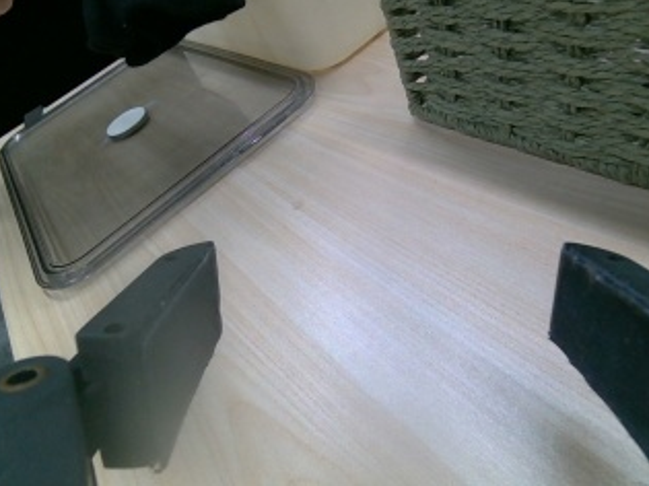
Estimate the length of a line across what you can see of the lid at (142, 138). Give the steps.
True size ≈ 20.2 cm
Opposite edges: (21, 227), (249, 60)
Apparent size = √((249 − 21)² + (227 − 60)²) = 283 px
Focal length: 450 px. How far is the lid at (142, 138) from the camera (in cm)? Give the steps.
Depth = focal length × true size / apparent size = 450 × 20.2 / 283 = 32.1 cm
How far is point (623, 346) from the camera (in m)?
0.067
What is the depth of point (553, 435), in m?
0.121
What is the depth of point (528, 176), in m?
0.184
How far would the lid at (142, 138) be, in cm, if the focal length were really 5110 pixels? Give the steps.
Depth = focal length × true size / apparent size = 5110 × 20.2 / 283 = 364.7 cm
